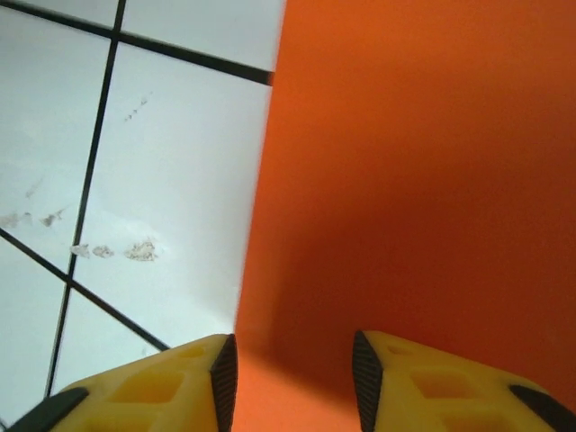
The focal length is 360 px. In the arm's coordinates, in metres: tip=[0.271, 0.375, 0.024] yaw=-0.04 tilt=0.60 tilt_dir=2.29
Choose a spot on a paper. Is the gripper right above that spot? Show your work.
Paper: at (423, 162)
Spot straight below the gripper: (309, 338)
Error right in the picture ~ 0.030 m
Error up in the picture ~ 0.048 m
Picture right, in the arm's axes = (cos(yaw), sin(yaw)) = (cos(-0.04), sin(-0.04)) = (0.999, -0.040)
Picture up, in the arm's axes = (-sin(yaw), cos(yaw)) = (0.040, 0.999)
Move = error right * picture right + error up * picture up = 0.030 * (0.999, -0.040) + 0.048 * (0.040, 0.999) = (0.032, 0.047) m
Goal = tip + move = (0.271, 0.375) + (0.032, 0.047) = (0.303, 0.422) m
Length of the move = sqrt(0.032**2 + 0.047**2) = 0.057 m
Lined up (within 0.02 m)? 0.057 >= 0.02, so no
